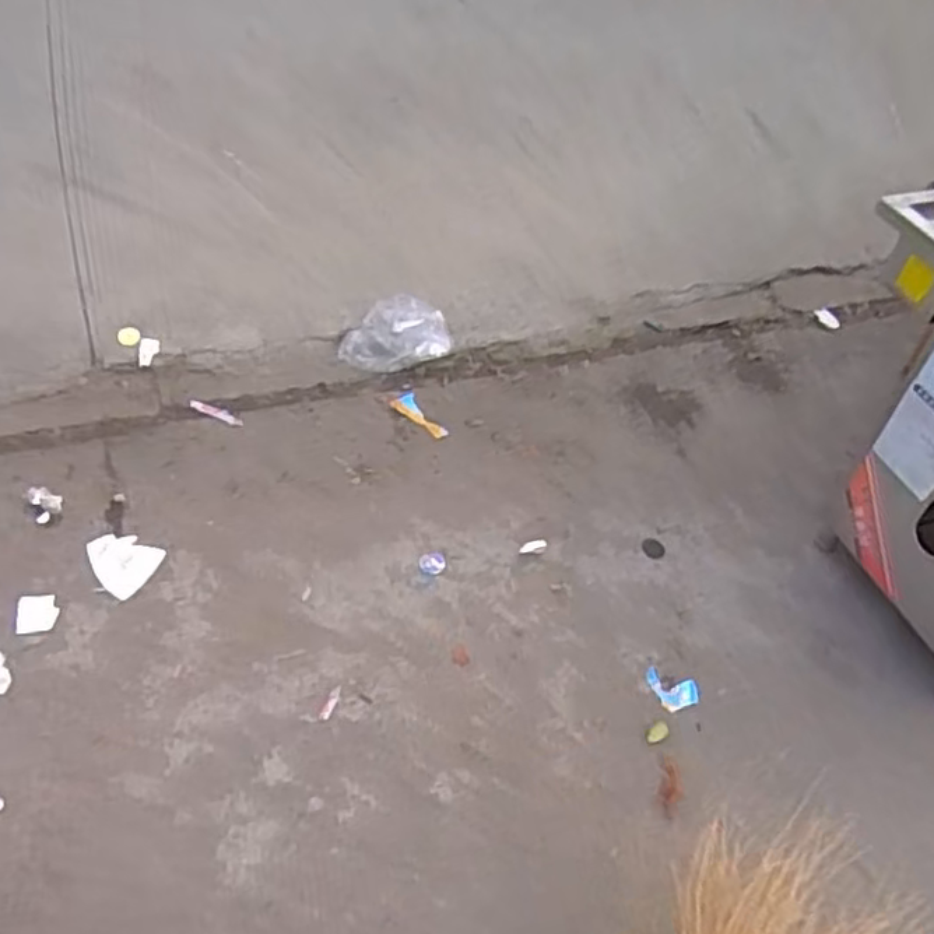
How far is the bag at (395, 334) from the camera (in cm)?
196.5
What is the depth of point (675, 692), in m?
1.437
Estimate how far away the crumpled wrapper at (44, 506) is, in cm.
163.4
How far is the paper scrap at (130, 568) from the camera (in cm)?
156.3
